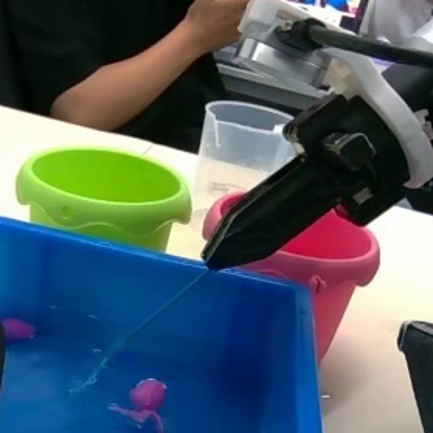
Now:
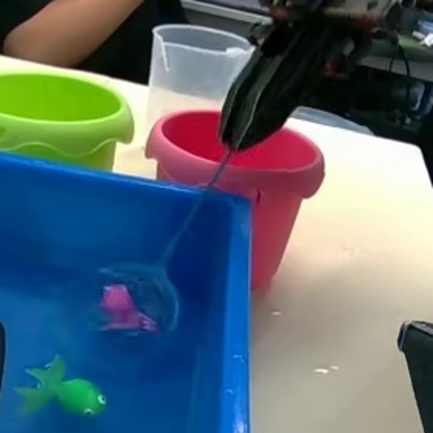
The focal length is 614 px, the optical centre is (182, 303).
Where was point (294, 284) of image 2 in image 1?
[344, 368]
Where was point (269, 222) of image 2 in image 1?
[327, 310]
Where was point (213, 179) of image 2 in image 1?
[274, 266]
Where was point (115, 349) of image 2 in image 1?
out of view
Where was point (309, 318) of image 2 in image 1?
[360, 404]
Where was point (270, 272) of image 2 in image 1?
[323, 357]
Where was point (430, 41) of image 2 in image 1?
out of view
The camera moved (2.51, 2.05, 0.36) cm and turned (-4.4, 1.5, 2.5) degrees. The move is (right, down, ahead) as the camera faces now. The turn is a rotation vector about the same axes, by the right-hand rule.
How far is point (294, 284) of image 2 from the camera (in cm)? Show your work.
Match in image 1: (344, 368)
Lens distortion: small
Without the rotation = (344, 368) rotated by (4.4, -1.5, -2.5) degrees = (328, 314)
Shift in x = 328 - 294 = 34 px
Pixels from centre = 328 - 182 = 146 px
Depth = (focal length · move right - pixels from centre · move ahead) / shift = (614 · 2.51 - 146 · 0.36) / 34 = (1541.14 - 52.56) / 34 = 1488.58 / 34 = 43.8 cm
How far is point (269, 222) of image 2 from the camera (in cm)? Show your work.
Match in image 1: (327, 310)
Lens distortion: small
Without the rotation = (327, 310) rotated by (4.4, -1.5, -2.5) degrees = (310, 257)
Shift in x = 310 - 269 = 41 px
Pixels from centre = 310 - 182 = 128 px
Depth = (focal length · move right - pixels from centre · move ahead) / shift = (614 · 2.51 - 128 · 0.36) / 41 = (1541.14 - 46.08) / 41 = 1495.06 / 41 = 36.5 cm
